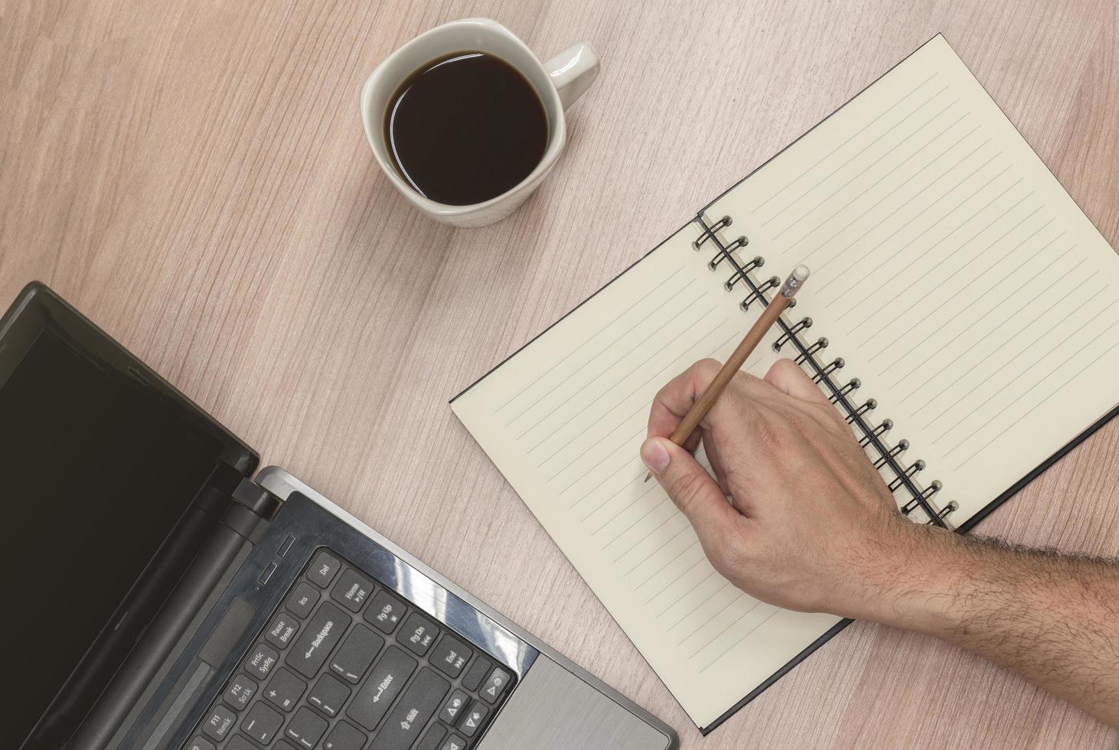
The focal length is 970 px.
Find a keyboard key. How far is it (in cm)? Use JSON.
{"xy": [380, 687], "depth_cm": 45.0}
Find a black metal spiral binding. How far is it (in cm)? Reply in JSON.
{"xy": [830, 382], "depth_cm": 49.5}
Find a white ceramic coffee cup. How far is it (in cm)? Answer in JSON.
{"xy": [505, 47], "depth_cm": 44.6}
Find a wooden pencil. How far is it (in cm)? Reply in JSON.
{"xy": [738, 357], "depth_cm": 43.8}
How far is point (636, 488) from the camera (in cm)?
49.0
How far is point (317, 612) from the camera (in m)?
0.46
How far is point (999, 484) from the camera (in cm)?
48.7
